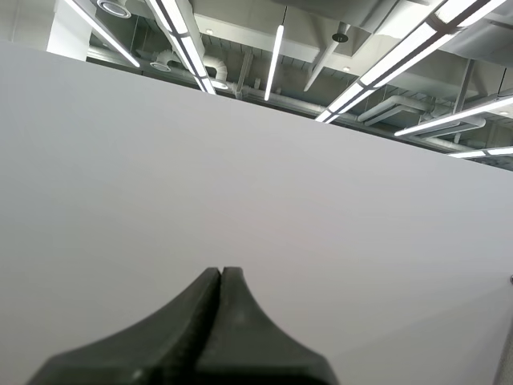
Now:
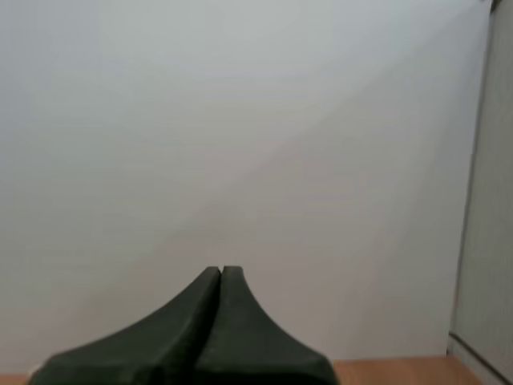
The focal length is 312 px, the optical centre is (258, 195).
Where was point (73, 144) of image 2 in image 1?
[73, 323]
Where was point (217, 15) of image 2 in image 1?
[247, 233]
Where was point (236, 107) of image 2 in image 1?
hidden
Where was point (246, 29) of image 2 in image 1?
[273, 251]
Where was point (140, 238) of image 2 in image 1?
out of view
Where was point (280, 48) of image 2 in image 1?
[305, 275]
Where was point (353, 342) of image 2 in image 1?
out of view
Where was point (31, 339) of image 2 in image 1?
out of view
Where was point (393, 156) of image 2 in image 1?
out of view
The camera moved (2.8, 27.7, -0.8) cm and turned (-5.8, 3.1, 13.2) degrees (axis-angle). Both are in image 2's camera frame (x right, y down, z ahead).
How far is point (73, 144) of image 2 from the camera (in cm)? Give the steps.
Same point in image 1: (73, 323)
Lens distortion: small
With the camera's turn undone = (73, 323) rotated by (5.8, -3.1, -13.2) degrees = (89, 331)
Shift in y = 331 − 144 = 187 px
Pixels from centre = 331 − 195 = 136 px
Depth = (focal length × move down − pixels from centre × move ahead) / shift = (312 × 27.7 − 136 × (-0.8)) / 187 = (8642.4 − (-108.8)) / 187 = 8751.2 / 187 = 46.8 cm
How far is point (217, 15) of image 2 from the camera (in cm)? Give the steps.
Same point in image 1: (247, 233)
Lens distortion: small
With the camera's turn undone = (247, 233) rotated by (5.8, -3.1, -13.2) degrees = (236, 205)
Shift in y = 205 − 15 = 190 px
Pixels from centre = 205 − 195 = 10 px
Depth = (focal length × move down − pixels from centre × move ahead) / shift = (312 × 27.7 − 10 × (-0.8)) / 190 = (8642.4 − (-8)) / 190 = 8650.4 / 190 = 45.5 cm
